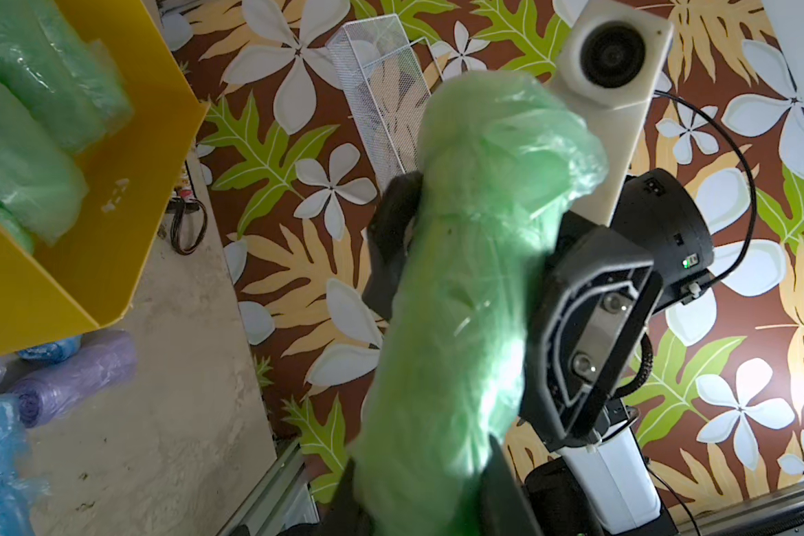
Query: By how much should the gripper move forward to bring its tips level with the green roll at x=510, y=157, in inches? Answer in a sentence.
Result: Ignoring sideways offset, the green roll at x=510, y=157 is ahead of the fingertips along the gripper's pointing direction by 1.4 inches.
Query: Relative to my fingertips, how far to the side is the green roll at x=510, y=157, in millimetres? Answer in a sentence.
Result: Seen from the wrist camera, the green roll at x=510, y=157 is offset from the fingertips by 18 millimetres to the right.
